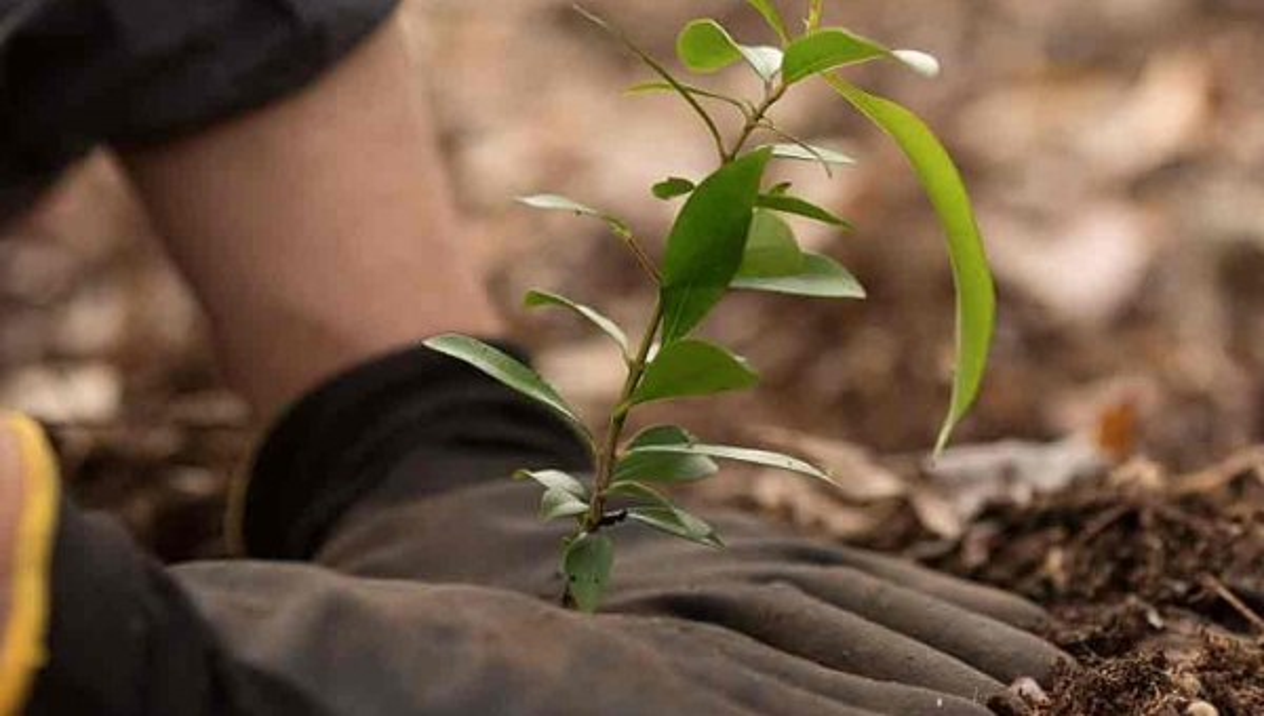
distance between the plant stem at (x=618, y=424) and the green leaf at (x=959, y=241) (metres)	0.104
